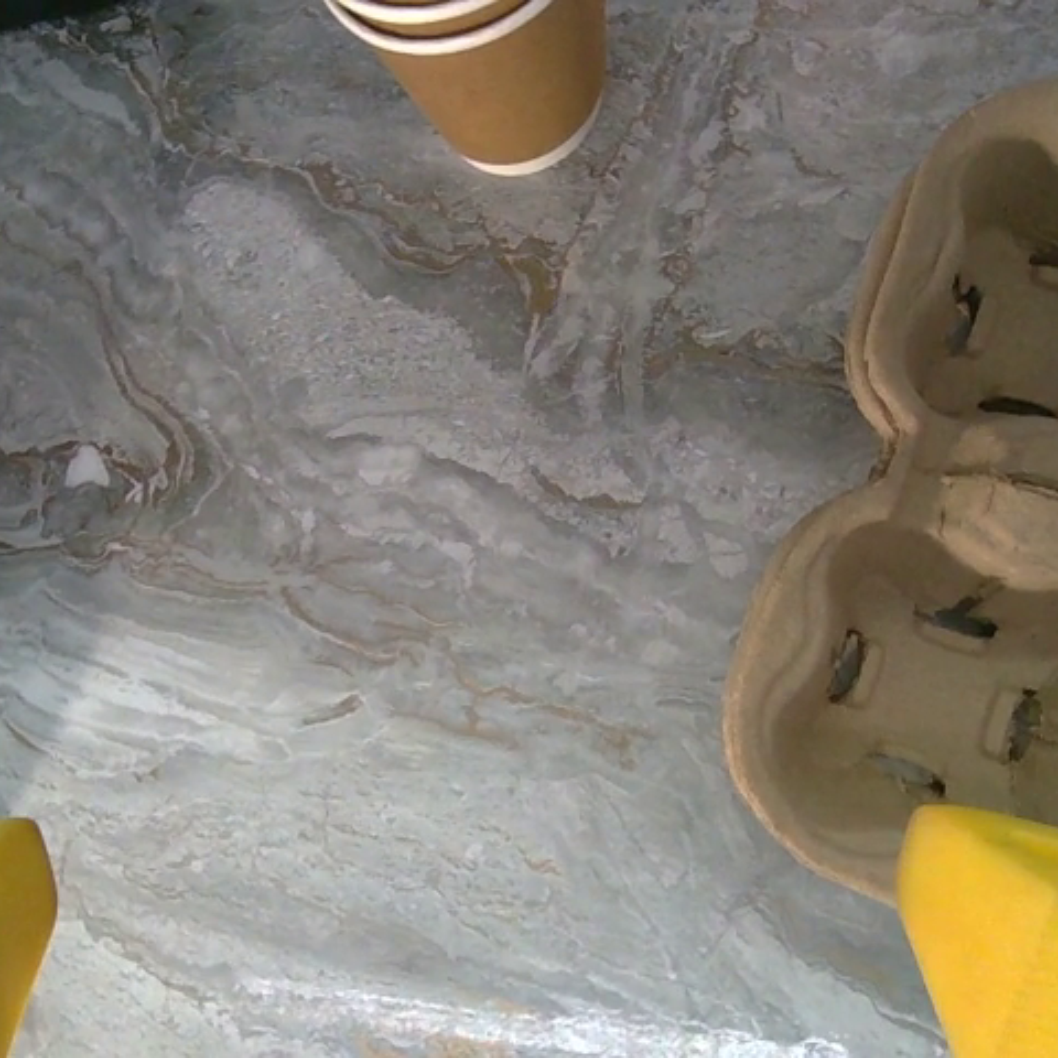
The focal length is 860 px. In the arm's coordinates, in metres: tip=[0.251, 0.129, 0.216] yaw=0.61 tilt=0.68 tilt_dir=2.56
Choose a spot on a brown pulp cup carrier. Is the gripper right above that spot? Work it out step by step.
Brown pulp cup carrier: at (957, 633)
Going straight down, the gripper lands at: (650, 743)
Error right in the image ≈ 0.090 m
Error up in the image ≈ 0.031 m
Image right, in the arm's axes = (cos(yaw), sin(yaw)) = (cos(0.61), sin(0.61)) = (0.820, 0.573)
Image up, in the arm's axes = (-sin(yaw), cos(yaw)) = (-0.573, 0.820)
Move = error right * image right + error up * image up = 0.090 * (0.820, 0.573) + 0.031 * (-0.573, 0.820) = (0.056, 0.077) m
Goal = tip + move = (0.251, 0.129) + (0.056, 0.077) = (0.307, 0.206) m
Distance to move = sqrt(0.056^2 + 0.077^2) = 0.095 m
Lined up (within 0.02 m)? 0.095 >= 0.02, so no
